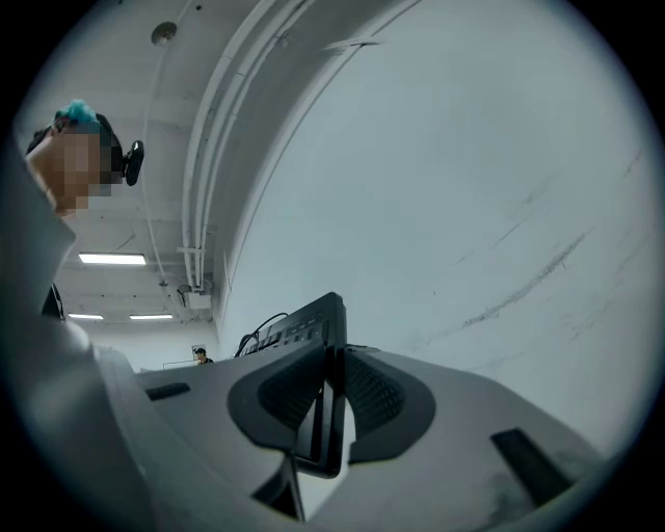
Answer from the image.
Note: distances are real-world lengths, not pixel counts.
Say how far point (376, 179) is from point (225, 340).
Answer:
379 centimetres.
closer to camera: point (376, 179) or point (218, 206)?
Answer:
Point (376, 179).
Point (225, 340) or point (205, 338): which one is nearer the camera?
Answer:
Point (225, 340).
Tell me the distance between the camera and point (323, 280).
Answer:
54 centimetres.
